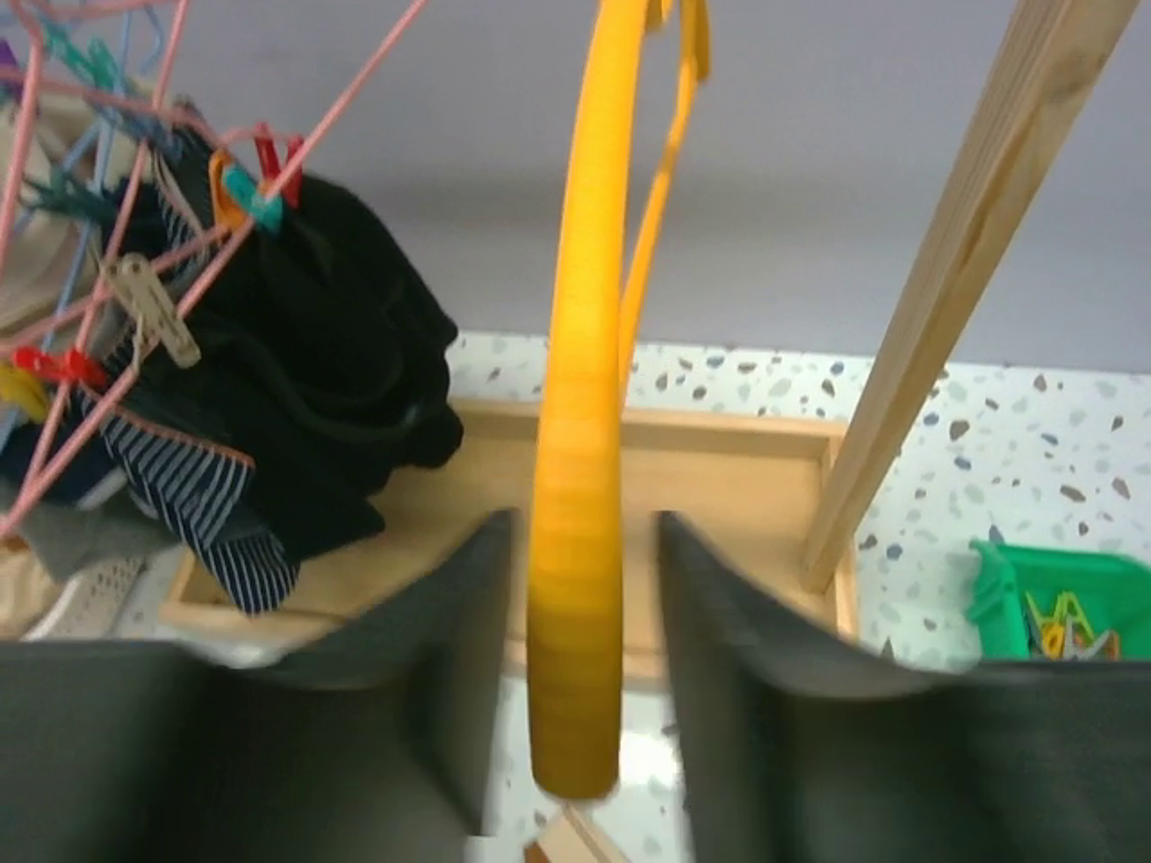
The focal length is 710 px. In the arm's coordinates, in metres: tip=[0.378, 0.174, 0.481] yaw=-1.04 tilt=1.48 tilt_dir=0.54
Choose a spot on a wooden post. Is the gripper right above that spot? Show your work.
Wooden post: at (954, 270)
Where the gripper would land: (583, 527)
Error right in the picture ≈ 0.142 m
Error up in the picture ≈ 0.151 m
Picture right, in the arm's axes = (cos(yaw), sin(yaw)) = (cos(-1.04), sin(-1.04)) = (0.506, -0.862)
Picture up, in the arm's axes = (-sin(yaw), cos(yaw)) = (0.862, 0.506)
Move = error right × picture right + error up × picture up = 0.142 × (0.506, -0.862) + 0.151 × (0.862, 0.506) = (0.202, -0.046) m
Target = tip + move = (0.378, 0.174) + (0.202, -0.046) = (0.580, 0.128) m
Distance to move = √(0.202² + (-0.046)²) = 0.207 m
Lined up (within 0.02 m)? 0.207 ≥ 0.02, so no
